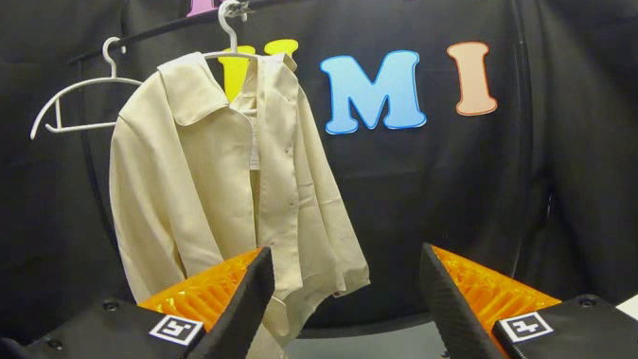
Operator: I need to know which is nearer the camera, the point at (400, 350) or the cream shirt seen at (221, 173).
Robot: The cream shirt seen at (221, 173) is in front.
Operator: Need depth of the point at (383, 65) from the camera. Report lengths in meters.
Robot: Estimated at 0.947 m.
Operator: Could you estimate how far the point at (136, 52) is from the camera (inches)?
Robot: 40.3 in or so.
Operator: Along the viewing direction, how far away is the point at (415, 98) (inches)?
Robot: Looks like 37.7 in.
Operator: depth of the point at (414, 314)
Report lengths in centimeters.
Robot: I'd say 133.5 cm.
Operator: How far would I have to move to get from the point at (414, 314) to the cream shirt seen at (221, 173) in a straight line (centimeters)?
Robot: Roughly 138.2 cm.
